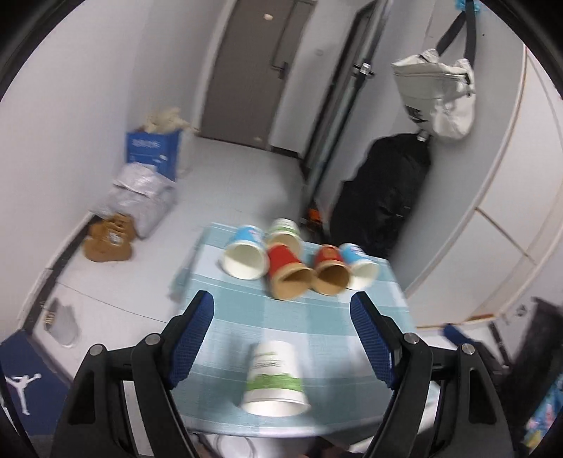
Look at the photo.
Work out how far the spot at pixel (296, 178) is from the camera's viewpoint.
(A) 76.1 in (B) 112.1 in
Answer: A
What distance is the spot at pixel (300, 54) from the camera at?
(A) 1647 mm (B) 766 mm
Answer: A
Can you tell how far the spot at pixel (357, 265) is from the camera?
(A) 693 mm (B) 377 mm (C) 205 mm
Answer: B
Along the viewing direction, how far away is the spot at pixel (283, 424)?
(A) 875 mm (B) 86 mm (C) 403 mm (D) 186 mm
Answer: D
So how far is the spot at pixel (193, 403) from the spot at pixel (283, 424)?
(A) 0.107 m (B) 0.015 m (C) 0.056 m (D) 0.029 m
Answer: A
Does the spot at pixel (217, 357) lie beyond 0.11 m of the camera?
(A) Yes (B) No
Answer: A
